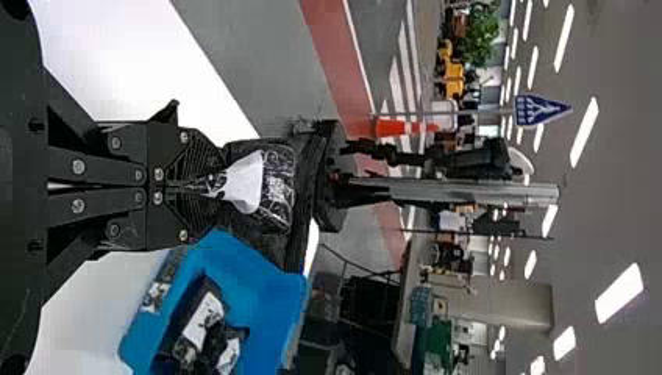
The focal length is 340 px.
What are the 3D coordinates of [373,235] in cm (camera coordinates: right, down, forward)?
(54.7, 63.0, 435.7)

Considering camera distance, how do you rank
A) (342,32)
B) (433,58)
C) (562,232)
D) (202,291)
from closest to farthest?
(202,291) → (342,32) → (562,232) → (433,58)

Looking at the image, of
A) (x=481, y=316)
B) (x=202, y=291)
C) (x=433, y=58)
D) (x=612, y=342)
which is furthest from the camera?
(x=433, y=58)

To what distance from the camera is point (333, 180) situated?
2.051 m

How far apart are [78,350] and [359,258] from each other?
11.747 ft

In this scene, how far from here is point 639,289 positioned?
10.667ft

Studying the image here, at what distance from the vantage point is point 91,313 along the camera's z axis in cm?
36.0

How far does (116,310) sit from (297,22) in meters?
2.294

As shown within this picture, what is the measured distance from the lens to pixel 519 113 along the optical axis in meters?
3.353

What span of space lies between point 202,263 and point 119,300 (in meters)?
0.125

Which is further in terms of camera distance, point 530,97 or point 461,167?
point 530,97

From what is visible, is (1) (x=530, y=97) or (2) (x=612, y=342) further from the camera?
(2) (x=612, y=342)

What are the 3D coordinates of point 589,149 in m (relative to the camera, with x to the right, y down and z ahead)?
(3.683, -0.529, 4.777)

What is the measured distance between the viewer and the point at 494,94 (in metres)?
10.101

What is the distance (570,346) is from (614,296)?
1.677 meters

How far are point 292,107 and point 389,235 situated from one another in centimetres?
335.3

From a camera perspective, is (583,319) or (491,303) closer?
(583,319)

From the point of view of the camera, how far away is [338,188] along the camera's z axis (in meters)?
2.099

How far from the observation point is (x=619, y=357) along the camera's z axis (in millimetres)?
3632

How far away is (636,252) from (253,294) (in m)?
4.266

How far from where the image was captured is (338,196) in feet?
6.849

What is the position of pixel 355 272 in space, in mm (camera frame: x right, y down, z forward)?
(245, 891, 3482)

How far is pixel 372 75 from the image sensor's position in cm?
393.4
